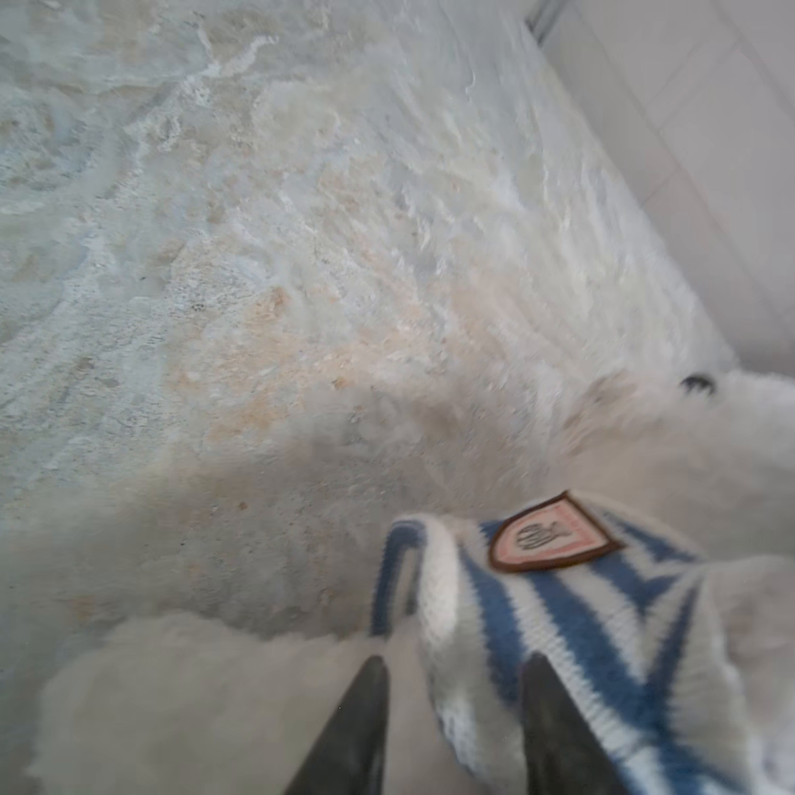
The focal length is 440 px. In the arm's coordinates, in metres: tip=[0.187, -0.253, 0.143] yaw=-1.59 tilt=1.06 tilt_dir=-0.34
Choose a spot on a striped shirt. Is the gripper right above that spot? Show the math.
Striped shirt: pixel (570, 619)
Spot straight below the gripper: (449, 680)
Error right in the picture ~ 0.024 m
Error up in the picture ~ 0.011 m
Picture right, in the arm's axes = (cos(yaw), sin(yaw)) = (cos(-1.59), sin(-1.59)) = (-0.019, -1.000)
Picture up, in the arm's axes = (-sin(yaw), cos(yaw)) = (1.000, -0.019)
Move = error right * picture right + error up * picture up = 0.024 * (-0.019, -1.000) + 0.011 * (1.000, -0.019) = (0.011, -0.024) m
Goal = tip + move = (0.187, -0.253) + (0.011, -0.024) = (0.198, -0.277) m
Length of the move = sqrt(0.011**2 + (-0.024)**2) = 0.026 m
Lined up (within 0.02 m)? 0.026 >= 0.02, so no
